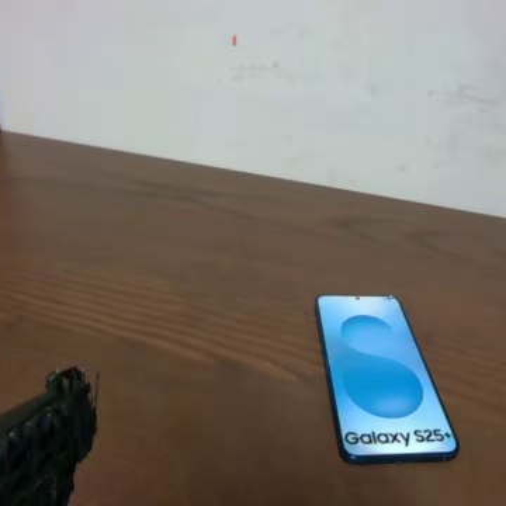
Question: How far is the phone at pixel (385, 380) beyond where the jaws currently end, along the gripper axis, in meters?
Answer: 0.178 meters

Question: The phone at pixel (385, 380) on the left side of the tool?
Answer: No

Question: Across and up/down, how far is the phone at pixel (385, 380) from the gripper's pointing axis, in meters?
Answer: Right: 0.056 meters / down: 0.149 meters

